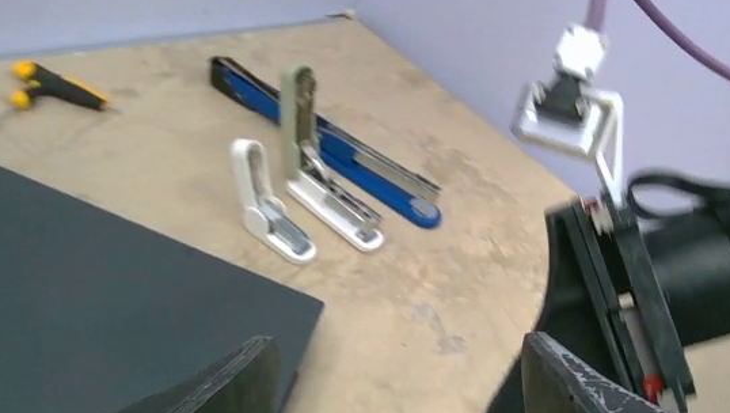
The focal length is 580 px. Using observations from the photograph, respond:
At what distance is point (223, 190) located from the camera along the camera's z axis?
533 millimetres

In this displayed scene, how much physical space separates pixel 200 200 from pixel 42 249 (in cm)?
15.1

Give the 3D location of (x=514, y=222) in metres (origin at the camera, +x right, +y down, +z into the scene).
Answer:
(0.169, 0.018, 0.643)

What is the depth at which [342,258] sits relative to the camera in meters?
0.52

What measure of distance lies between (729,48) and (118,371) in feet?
2.13

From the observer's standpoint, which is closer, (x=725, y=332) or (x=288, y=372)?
(x=725, y=332)

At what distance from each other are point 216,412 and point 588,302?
0.18m

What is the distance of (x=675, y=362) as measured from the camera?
0.21 metres

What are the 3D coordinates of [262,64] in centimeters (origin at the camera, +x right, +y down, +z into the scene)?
(-11.7, -16.4, 71.1)

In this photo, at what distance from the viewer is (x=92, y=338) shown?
1.129 feet

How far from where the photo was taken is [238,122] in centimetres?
61.3

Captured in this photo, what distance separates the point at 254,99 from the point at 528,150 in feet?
1.23

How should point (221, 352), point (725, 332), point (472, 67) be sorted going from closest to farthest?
point (725, 332)
point (221, 352)
point (472, 67)

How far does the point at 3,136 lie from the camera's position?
49.8 centimetres

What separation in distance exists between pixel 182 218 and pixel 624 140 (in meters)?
0.52

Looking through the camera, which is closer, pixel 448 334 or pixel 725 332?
pixel 725 332

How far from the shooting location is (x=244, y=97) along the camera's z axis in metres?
0.63

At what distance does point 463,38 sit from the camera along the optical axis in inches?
32.12

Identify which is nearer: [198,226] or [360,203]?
[198,226]

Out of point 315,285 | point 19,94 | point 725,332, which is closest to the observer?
point 725,332

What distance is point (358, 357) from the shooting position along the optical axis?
1.453 feet

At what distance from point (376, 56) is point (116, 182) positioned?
17.25 inches

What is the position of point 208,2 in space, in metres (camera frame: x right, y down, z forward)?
(-0.181, -0.238, 0.725)
